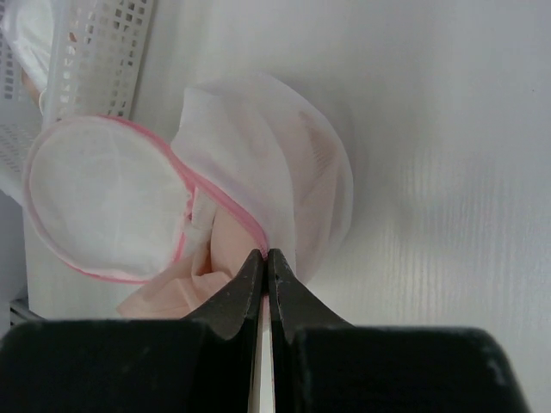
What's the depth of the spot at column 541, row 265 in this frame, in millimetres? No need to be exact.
around 191 millimetres
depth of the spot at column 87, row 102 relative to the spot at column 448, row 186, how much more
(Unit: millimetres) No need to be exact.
around 106 millimetres
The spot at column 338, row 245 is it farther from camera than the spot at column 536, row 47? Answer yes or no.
yes
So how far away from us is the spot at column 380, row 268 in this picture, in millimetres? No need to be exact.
around 243 millimetres
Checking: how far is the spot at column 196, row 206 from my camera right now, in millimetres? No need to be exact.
around 231 millimetres
